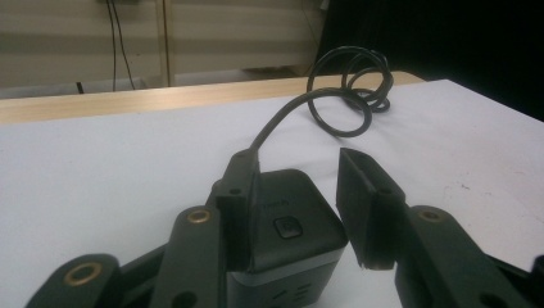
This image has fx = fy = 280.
am i right that the spot at (477, 143) is further from camera than the spot at (281, 244)
Yes or no? Answer: Yes.
Say how far the spot at (542, 207) is from the spot at (516, 163). Reply in plain English. Answer: Around 8.2 cm, point to point.
What distance is there between the spot at (302, 230) and the spot at (303, 42)? Reply in plain English. Answer: Estimated: 169.2 cm.
How far is the spot at (302, 230) from where the picture was taken? Reply in plain English. Answer: It's 13.4 cm away.
Checking: how far is the spot at (303, 42) from my camera right now? Reply in plain English. Answer: Somewhere near 166.3 cm.
Which is at less depth: the spot at (73, 51) or the spot at (516, 163)? Reply in plain English. Answer: Going with the spot at (516, 163).
